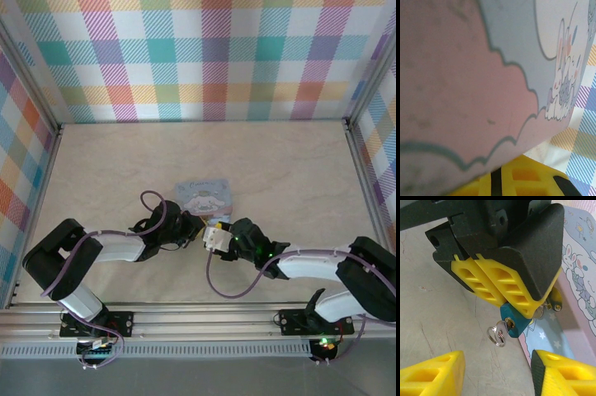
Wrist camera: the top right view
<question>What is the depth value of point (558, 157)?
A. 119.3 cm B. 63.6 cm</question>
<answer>B</answer>
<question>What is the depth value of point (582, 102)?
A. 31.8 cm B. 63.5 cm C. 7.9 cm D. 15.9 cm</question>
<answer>B</answer>
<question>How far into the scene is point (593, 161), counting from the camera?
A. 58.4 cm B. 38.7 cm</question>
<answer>A</answer>
